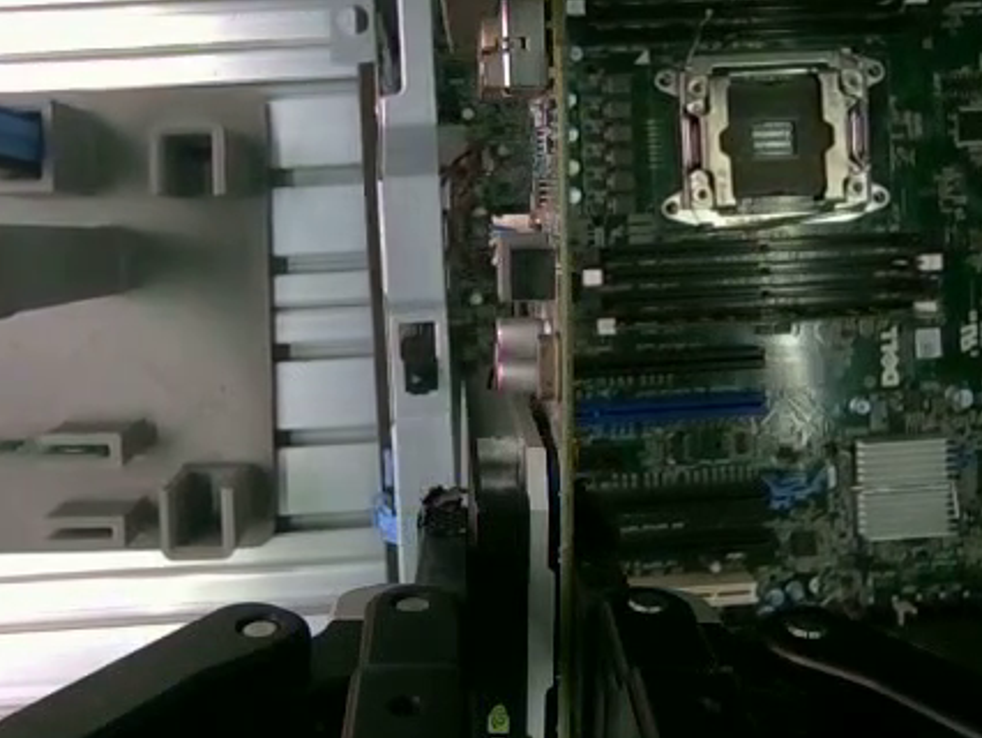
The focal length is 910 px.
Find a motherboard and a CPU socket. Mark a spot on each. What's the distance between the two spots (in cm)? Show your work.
Motherboard: pixel (768, 250), depth ≈ 40.1 cm
CPU socket: pixel (775, 123), depth ≈ 39.8 cm
Difference across the image ≈ 5.6 cm
Depth difference = 40.1 - 39.8 = 0.3 cm
Total distance = sqrt(difference across the image^2 + depth difference^2) = sqrt(5.6^2 + 0.3^2) = 5.6 cm
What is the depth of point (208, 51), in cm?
41.2
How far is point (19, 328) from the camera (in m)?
0.407
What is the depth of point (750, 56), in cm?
39.8
